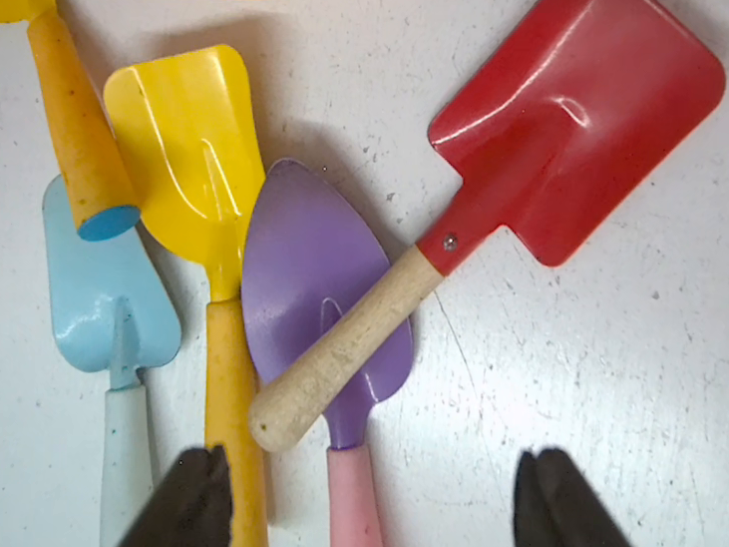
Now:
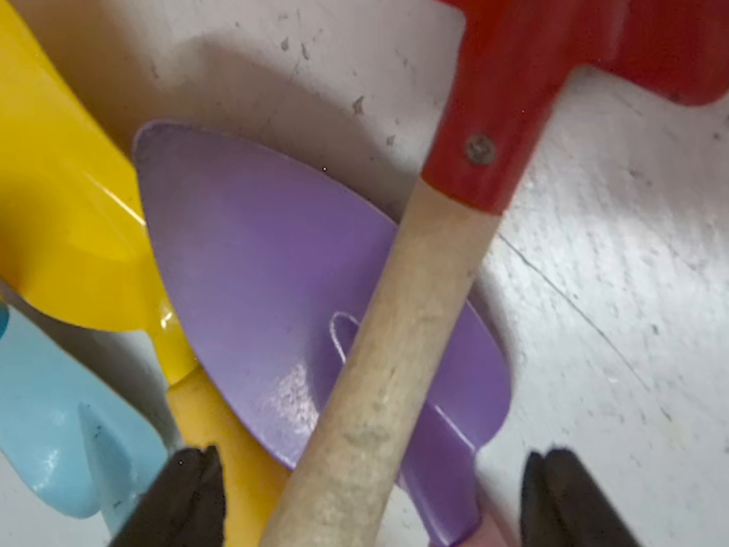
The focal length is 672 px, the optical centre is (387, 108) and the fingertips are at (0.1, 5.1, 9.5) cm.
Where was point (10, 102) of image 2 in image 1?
[198, 107]
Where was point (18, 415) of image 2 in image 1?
[75, 287]
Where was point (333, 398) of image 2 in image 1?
[331, 332]
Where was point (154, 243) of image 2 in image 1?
[252, 218]
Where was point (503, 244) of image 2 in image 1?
[435, 295]
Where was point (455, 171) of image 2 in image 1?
[432, 247]
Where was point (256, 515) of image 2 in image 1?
[235, 394]
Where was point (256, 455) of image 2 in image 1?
[245, 361]
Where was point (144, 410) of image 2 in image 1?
[178, 311]
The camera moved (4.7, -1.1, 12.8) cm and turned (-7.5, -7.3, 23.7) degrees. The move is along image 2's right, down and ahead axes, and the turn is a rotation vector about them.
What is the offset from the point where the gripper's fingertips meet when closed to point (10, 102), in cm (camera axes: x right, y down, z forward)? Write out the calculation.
Match in image 1: (198, 107)
Lens distortion: small
Corrected for the turn = (198, 107) rotated by (7.5, 7.3, -23.7) degrees = (283, 79)
Shift in x = 283 − 10 = 273 px
Pixels from centre = 283 − 387 = -104 px
Depth = (focal length × move right − pixels from centre × move ahead) ÷ shift = (672 × 4.7 − (-104) × 12.8) ÷ 273 = (3158.4 − (-1331.2)) ÷ 273 = 4489.6 ÷ 273 = 16.4 cm
Right of the camera = (x − centre x) × depth ÷ focal length = (10 − 387) × 16.4 ÷ 672 = -9.2 cm
Down from the camera = (y − centre y) × depth ÷ focal length = (102 − 108) × 16.4 ÷ 672 = -0.1 cm
From the fingertips = (right, down, depth) − fingertips = (-9.2, -0.1, 16.4) − (0.1, 5.1, 9.5) = (-9.3, -5.2, 6.9) cm
Between the fingers? no
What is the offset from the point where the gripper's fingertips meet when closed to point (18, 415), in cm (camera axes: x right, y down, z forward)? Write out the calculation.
Match in image 1: (75, 287)
Lens distortion: small
Corrected for the turn = (75, 287) rotated by (7.5, 7.3, -23.7) degrees = (252, 277)
Shift in x = 252 − 18 = 234 px
Pixels from centre = 252 − 387 = -135 px
Depth = (focal length × move right − pixels from centre × move ahead) ÷ shift = (672 × 4.7 − (-135) × 12.8) ÷ 234 = (3158.4 − (-1728)) ÷ 234 = 4886.4 ÷ 234 = 20.9 cm
Right of the camera ≈ -11.5 cm
Down from the camera ≈ 8.9 cm
From the fingertips = (right, down, depth) − fingertips = (-11.5, 8.9, 20.9) − (0.1, 5.1, 9.5) = (-11.6, 3.8, 11.4) cm
Between the fingers? no
